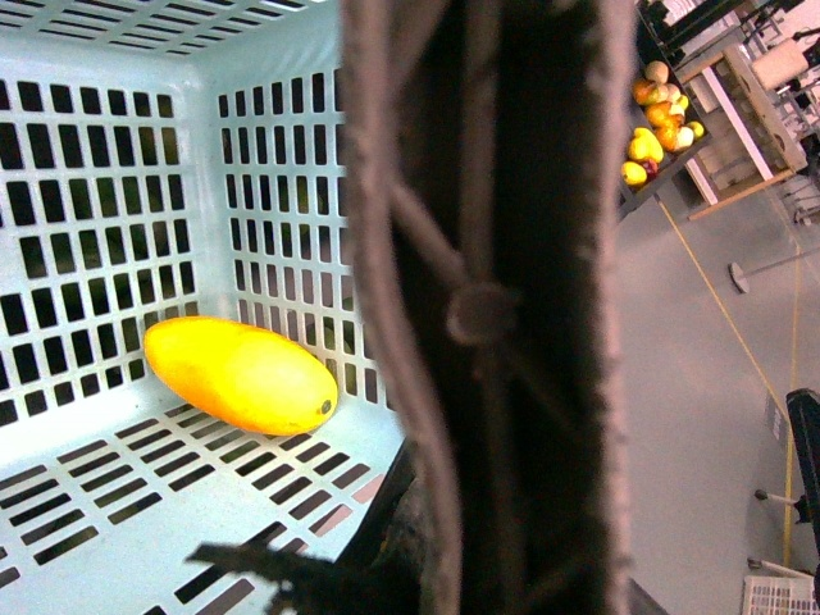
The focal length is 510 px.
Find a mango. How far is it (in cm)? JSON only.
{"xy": [240, 374], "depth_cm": 27.8}
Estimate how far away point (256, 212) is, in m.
0.299
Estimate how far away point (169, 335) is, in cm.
29.3
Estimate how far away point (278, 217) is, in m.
0.289
